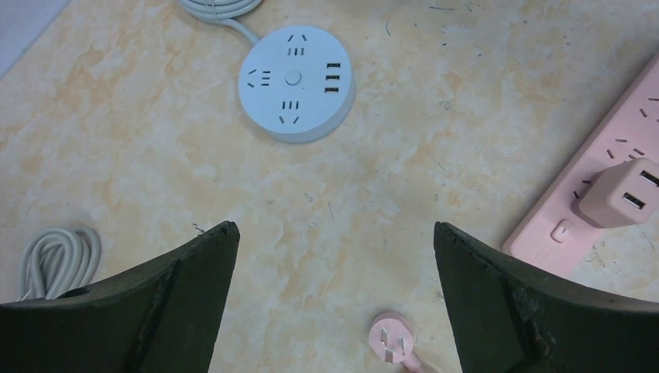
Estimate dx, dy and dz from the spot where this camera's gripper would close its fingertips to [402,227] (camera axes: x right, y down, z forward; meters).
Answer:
(0.060, 0.017, 0.151)

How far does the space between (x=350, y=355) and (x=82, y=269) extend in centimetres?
27.2

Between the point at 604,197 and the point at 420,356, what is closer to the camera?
the point at 604,197

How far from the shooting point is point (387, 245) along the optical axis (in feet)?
0.982

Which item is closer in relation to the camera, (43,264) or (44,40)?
(43,264)

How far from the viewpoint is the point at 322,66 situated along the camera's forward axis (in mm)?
306

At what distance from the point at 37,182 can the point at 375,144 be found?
37.4cm

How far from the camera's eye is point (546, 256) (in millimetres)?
252

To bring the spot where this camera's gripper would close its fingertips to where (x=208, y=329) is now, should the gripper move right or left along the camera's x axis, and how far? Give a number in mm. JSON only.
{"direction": "left", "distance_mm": 43}

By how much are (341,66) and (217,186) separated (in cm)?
16.6

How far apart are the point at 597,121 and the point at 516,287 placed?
0.288 metres

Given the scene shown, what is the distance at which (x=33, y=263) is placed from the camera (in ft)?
1.026

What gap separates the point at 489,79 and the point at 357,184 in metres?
0.156

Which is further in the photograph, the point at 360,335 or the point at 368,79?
the point at 368,79

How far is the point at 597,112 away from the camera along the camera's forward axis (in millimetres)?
290

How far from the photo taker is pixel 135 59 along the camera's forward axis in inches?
14.80

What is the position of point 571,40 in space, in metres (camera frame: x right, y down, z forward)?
(0.217, -0.133, 0.304)

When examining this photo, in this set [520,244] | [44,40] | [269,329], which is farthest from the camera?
[44,40]

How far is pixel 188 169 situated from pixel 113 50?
180 millimetres

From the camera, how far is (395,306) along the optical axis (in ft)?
0.952

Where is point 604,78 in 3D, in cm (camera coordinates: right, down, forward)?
(23.9, -9.5, 29.4)

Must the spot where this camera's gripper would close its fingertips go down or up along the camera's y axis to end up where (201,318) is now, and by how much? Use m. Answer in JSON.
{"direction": "down", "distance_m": 0.024}

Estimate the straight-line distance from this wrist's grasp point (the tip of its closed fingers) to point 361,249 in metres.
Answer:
0.159

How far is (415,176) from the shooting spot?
0.306m

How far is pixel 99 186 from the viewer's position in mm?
355

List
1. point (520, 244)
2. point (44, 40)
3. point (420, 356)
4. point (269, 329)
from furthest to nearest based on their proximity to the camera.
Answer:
point (44, 40)
point (269, 329)
point (420, 356)
point (520, 244)

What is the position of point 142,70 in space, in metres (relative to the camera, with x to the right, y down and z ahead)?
(-0.215, -0.130, 0.372)
